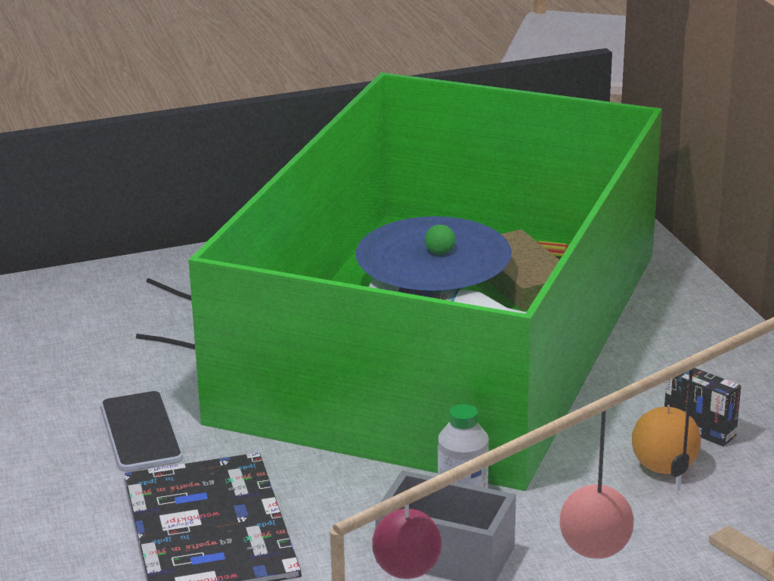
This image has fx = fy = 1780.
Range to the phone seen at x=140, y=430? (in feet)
6.8 ft.

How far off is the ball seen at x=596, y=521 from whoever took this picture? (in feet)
5.1 ft.

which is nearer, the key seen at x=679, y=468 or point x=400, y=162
The key seen at x=679, y=468.

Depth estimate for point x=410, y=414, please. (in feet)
6.5 ft.

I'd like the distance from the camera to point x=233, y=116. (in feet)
8.2 ft.

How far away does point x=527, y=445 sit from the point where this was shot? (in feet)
4.9 ft.

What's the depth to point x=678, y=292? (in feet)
7.8 ft.

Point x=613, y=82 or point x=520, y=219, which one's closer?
Point x=520, y=219.

